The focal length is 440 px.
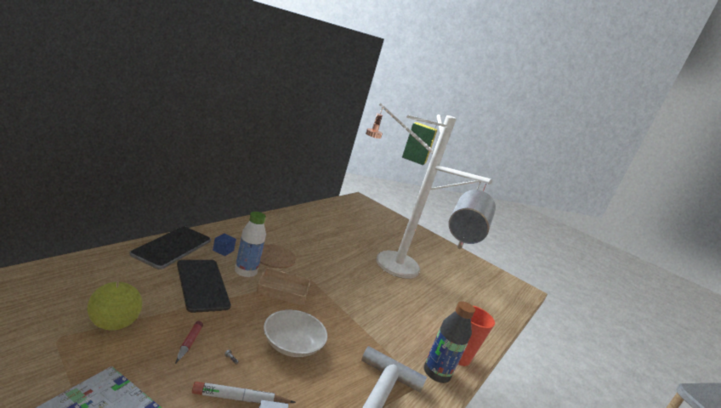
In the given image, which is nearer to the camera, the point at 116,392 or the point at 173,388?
the point at 116,392

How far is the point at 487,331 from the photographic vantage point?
31.21 inches

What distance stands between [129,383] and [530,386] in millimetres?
1910

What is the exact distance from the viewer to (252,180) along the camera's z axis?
1217 millimetres

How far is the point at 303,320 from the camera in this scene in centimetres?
79.2

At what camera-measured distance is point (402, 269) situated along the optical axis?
1083mm

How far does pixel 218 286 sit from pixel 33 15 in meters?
0.52

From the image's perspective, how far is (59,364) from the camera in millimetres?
593

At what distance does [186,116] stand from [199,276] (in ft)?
1.18

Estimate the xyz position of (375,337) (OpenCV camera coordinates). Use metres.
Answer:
(0.028, 0.251, 0.835)

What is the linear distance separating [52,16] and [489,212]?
0.81 meters

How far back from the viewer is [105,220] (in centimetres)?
92.2

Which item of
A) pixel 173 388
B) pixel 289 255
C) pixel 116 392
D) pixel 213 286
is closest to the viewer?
pixel 116 392

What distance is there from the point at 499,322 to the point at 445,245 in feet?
1.17

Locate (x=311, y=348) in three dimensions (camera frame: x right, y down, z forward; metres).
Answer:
(-0.082, 0.244, 0.746)

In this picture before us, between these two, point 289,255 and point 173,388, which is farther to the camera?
point 289,255

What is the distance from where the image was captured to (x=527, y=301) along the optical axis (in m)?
1.15

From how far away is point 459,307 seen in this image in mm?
736

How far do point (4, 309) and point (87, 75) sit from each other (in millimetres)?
403

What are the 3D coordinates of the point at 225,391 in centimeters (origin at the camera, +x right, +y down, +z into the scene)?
(-18.6, 25.9, 61.1)

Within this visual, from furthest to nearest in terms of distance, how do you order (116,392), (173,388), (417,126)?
(417,126) > (173,388) > (116,392)

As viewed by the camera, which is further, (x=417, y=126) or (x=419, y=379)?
(x=417, y=126)

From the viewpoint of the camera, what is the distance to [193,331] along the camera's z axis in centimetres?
69.7
